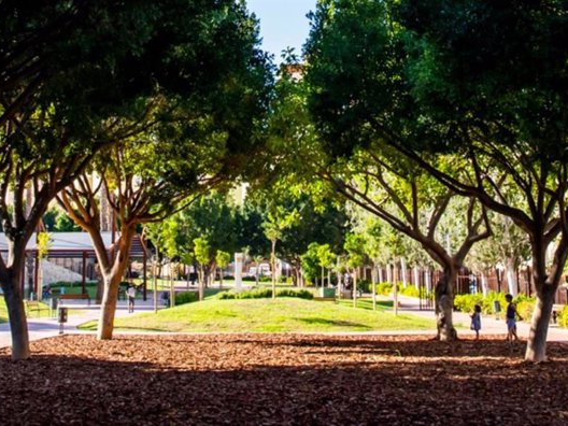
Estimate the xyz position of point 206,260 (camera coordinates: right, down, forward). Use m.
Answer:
(-4.49, 2.76, 37.91)

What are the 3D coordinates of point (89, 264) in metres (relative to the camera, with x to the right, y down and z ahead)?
(-21.39, 5.64, 72.89)

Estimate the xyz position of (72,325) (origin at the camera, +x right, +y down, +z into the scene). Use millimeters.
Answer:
(-8297, 4418, 25991)

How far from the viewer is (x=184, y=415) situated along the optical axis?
8.36m

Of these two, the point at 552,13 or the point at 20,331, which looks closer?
the point at 552,13

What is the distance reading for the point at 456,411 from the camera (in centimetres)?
863

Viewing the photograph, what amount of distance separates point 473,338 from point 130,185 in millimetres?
11580

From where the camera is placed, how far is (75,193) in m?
18.5

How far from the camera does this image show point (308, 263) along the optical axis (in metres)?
51.5

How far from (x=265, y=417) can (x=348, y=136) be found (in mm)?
6204

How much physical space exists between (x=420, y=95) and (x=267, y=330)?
1537 cm

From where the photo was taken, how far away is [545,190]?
13.5 metres

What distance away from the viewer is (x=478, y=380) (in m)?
11.6

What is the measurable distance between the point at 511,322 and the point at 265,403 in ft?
36.3

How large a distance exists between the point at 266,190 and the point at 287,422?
11609 millimetres

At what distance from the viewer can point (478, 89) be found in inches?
367

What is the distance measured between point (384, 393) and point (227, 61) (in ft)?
19.2

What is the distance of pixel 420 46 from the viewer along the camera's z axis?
969 cm

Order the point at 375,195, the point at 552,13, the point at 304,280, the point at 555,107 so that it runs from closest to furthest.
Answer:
the point at 552,13 → the point at 555,107 → the point at 375,195 → the point at 304,280

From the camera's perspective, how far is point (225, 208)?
5914 centimetres

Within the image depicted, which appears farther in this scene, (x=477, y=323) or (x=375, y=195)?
(x=375, y=195)

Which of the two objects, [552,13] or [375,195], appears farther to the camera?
[375,195]

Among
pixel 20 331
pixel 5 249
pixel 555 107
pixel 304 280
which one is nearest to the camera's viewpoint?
pixel 555 107
